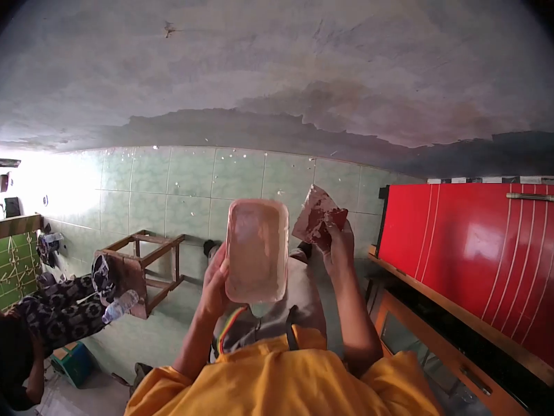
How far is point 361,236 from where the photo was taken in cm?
128.1

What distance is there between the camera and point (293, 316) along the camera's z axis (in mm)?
559

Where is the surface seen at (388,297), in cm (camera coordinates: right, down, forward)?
(64.9, 51.3, 103.8)

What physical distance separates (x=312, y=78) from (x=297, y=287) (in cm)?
62.2

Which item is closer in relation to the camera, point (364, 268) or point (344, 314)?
point (344, 314)

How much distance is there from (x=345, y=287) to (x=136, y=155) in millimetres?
1387

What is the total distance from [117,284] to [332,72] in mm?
995

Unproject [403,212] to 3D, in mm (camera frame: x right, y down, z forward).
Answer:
(629, 15, 930)

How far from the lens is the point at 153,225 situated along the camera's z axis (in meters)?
1.178

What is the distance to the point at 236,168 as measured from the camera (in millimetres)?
1189

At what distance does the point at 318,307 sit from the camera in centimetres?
60.3

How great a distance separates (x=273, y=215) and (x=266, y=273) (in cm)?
12.7

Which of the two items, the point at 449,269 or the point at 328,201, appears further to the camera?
the point at 449,269

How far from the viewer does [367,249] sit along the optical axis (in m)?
1.269

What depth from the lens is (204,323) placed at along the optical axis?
33.5 cm

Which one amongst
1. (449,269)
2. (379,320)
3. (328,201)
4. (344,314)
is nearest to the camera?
(344,314)

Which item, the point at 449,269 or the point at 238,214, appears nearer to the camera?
the point at 238,214

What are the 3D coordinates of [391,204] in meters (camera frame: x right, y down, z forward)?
(0.632, -0.021, 1.057)

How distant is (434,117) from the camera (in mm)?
433

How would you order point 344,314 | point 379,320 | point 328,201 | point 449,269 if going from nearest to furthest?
point 344,314 → point 328,201 → point 449,269 → point 379,320

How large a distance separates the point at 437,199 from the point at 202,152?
123.8cm

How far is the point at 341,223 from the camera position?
46.3cm

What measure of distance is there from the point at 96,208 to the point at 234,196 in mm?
1067
